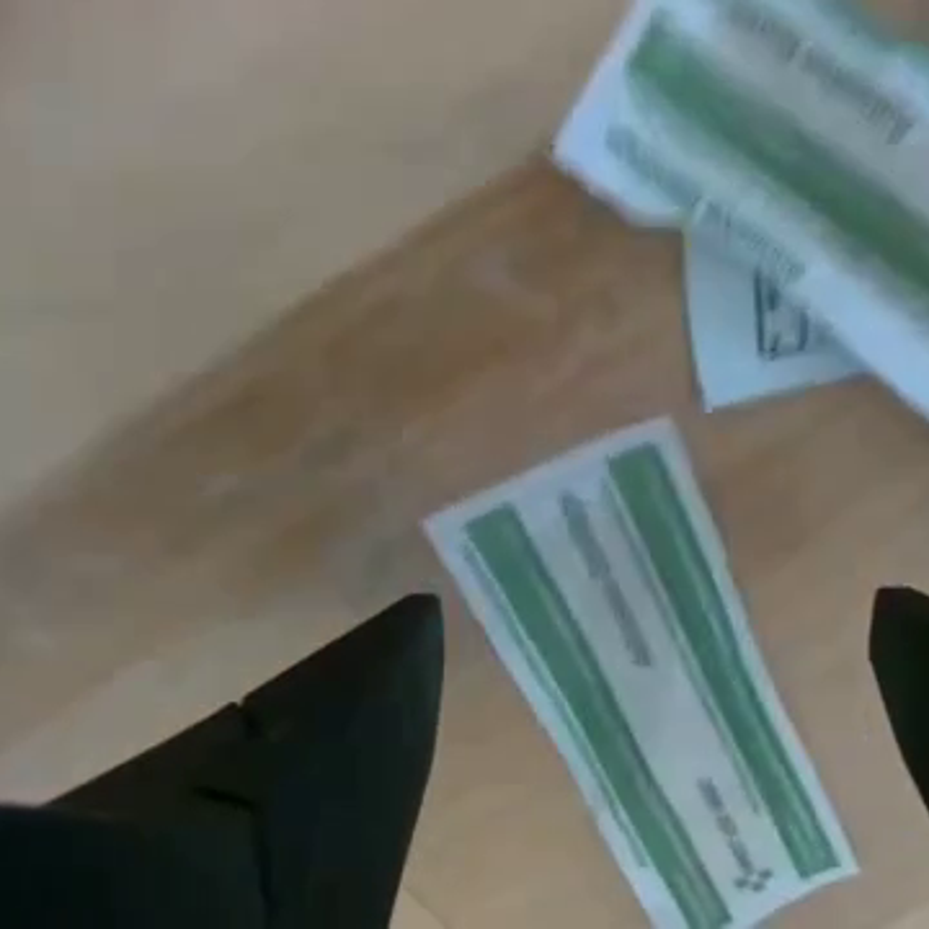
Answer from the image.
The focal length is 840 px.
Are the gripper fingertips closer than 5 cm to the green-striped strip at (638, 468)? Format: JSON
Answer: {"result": true}
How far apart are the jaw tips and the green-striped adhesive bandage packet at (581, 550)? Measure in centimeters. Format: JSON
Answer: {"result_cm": 1.4}
